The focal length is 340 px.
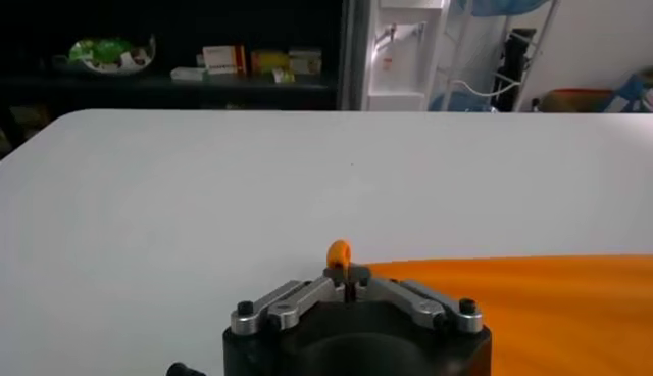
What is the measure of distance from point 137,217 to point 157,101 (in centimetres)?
161.6

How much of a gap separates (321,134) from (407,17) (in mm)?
1033

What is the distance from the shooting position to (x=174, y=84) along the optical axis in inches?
54.24

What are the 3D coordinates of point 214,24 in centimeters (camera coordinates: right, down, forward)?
(-48.9, -73.8, 146.1)

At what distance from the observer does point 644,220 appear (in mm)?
289

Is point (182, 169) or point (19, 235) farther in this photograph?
point (182, 169)

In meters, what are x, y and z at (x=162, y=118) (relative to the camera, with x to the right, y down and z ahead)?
(-0.200, -0.092, 0.408)

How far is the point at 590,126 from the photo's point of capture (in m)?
0.429

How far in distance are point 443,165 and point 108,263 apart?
0.307 m

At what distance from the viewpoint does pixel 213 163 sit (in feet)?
1.102

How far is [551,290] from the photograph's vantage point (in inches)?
8.87

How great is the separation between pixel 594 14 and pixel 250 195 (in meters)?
2.031

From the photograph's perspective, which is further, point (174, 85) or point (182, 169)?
point (174, 85)

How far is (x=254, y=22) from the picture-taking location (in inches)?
57.82

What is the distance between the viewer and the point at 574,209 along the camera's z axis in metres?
0.296

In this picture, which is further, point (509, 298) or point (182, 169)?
point (182, 169)

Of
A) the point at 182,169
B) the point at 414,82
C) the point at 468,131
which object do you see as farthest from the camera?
the point at 414,82

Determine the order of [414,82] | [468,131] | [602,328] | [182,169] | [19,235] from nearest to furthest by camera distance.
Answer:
[602,328], [19,235], [182,169], [468,131], [414,82]

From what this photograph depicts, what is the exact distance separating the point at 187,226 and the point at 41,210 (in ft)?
0.406

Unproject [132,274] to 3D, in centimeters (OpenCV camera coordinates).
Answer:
(-13.3, 5.5, 22.8)

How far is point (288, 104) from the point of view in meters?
1.692

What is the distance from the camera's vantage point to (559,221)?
0.935ft

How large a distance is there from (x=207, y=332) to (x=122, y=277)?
78 millimetres
